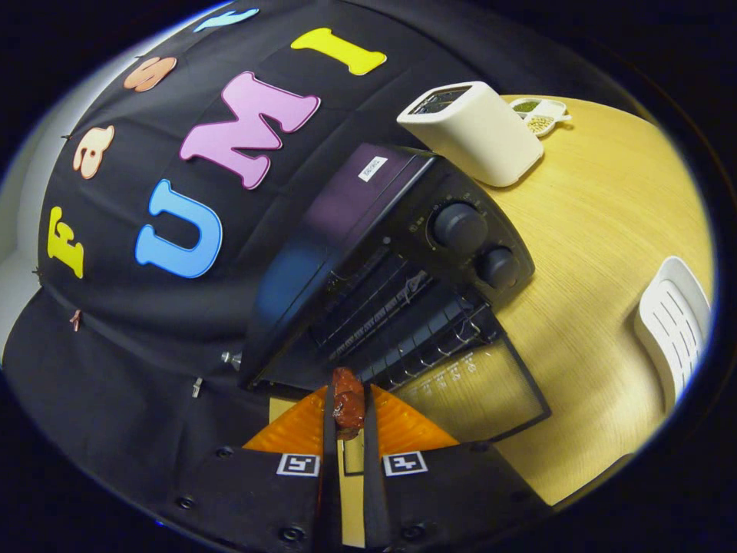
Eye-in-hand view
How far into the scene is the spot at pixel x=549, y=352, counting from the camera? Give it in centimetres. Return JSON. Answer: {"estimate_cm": 18.4}
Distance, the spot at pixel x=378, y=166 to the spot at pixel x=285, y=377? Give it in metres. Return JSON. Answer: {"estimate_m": 0.285}
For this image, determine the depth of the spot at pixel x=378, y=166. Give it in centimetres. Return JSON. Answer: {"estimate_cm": 19.8}
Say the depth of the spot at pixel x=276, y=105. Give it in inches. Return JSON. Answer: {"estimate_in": 19.8}
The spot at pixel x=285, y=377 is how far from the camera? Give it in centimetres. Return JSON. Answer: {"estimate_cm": 27.4}
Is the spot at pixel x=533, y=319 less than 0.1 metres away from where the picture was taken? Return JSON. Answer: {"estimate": false}
